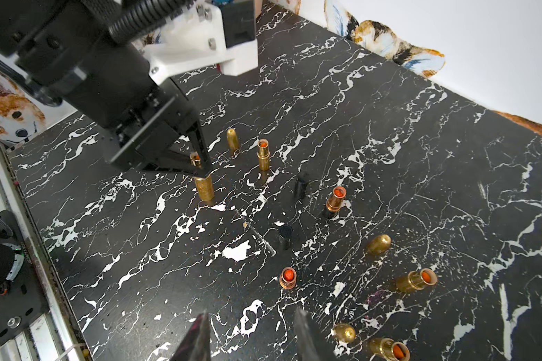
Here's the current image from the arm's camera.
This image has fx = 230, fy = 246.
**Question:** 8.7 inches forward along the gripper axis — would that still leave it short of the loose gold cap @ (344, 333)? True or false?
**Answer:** False.

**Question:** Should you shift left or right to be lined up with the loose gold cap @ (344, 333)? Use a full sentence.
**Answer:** Relative to the end effector, the loose gold cap @ (344, 333) falls on the right.

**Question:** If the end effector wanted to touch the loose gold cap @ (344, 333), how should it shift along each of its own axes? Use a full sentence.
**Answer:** It's 3.9 inches to the right, 6.3 inches down and 4.1 inches forward.

